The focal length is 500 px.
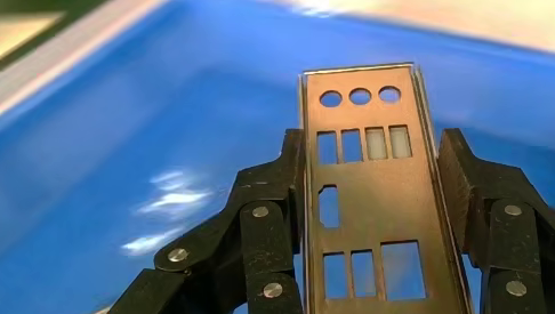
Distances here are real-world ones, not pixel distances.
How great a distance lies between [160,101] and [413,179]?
31.2cm

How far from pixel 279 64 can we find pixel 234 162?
0.117m

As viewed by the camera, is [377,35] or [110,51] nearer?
[377,35]

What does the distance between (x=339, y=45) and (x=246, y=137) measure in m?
0.101

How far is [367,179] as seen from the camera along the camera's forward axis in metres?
0.163

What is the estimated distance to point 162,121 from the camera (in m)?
0.413

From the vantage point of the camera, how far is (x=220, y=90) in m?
0.428

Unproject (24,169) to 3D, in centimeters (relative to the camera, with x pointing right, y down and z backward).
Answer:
(-17.3, 0.8, -36.8)

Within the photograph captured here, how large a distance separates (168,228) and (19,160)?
118 millimetres

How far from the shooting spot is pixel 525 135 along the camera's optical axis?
0.319 metres

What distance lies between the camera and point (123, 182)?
37.2 cm

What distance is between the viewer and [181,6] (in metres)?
0.458

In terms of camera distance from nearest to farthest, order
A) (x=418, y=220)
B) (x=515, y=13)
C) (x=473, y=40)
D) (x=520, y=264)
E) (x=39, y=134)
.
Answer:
(x=520, y=264) → (x=418, y=220) → (x=473, y=40) → (x=39, y=134) → (x=515, y=13)

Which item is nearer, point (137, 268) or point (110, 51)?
point (137, 268)

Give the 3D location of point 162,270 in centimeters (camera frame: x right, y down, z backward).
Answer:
(-2.3, 2.3, -10.7)

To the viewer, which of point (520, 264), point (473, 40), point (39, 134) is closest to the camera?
point (520, 264)

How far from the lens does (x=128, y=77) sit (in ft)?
1.387

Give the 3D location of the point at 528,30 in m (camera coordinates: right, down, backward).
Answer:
(0.231, -0.117, -0.428)

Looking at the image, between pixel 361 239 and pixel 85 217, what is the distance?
0.833 feet

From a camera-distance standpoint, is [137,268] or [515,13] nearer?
[137,268]

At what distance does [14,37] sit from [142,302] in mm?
2481

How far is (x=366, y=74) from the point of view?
0.610ft

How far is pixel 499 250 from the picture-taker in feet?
0.329
